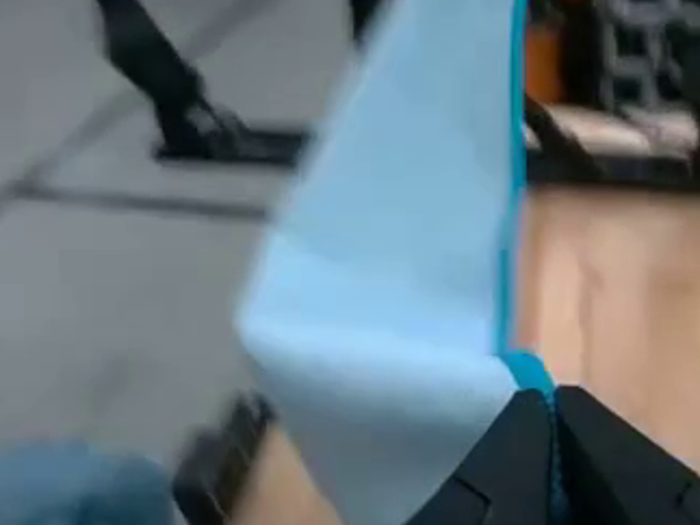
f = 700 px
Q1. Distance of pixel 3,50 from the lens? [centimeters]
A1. I'd estimate 340.0 centimeters.

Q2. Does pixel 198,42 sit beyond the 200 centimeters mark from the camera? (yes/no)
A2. Yes

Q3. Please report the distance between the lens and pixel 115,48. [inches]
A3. 30.0 inches from the camera.

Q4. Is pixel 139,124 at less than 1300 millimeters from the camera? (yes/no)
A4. No

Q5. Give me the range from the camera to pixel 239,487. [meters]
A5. Roughly 0.482 meters from the viewpoint.

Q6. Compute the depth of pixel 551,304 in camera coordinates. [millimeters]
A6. Somewhere near 594 millimeters.

